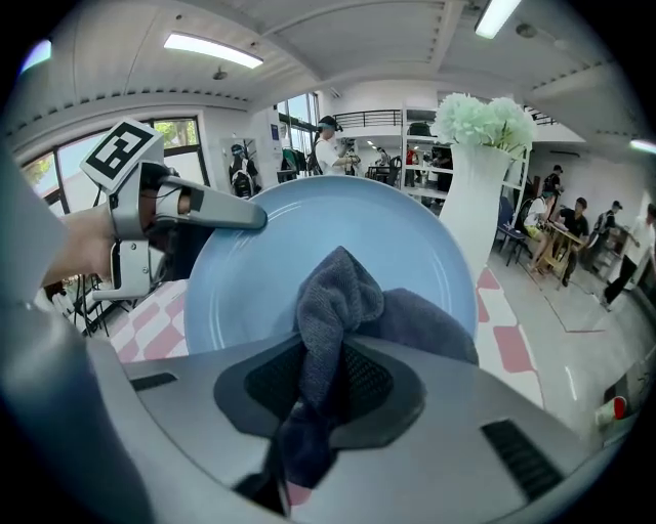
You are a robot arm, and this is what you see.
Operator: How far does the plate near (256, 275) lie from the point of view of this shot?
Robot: 0.14 metres
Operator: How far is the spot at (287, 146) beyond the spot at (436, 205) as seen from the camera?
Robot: 1.76 metres
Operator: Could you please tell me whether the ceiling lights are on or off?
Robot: The ceiling lights are on.
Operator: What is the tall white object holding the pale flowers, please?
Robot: A vase
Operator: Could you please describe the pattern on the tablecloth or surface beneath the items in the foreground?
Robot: It has a checked pattern in pinkish red and white.
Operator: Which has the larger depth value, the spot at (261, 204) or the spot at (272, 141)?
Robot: the spot at (272, 141)
